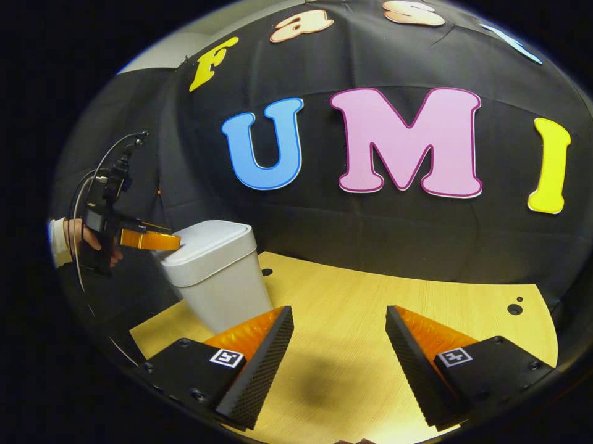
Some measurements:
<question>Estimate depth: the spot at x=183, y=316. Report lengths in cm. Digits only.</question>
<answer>55.0</answer>
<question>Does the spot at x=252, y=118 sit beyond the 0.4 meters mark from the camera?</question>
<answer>Yes.</answer>
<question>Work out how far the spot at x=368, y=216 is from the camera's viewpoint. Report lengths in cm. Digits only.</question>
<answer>49.5</answer>
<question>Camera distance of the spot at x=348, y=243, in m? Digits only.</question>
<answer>0.577</answer>
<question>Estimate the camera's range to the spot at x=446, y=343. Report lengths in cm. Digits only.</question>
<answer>6.2</answer>
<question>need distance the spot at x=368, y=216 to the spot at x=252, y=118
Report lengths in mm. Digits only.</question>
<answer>508</answer>
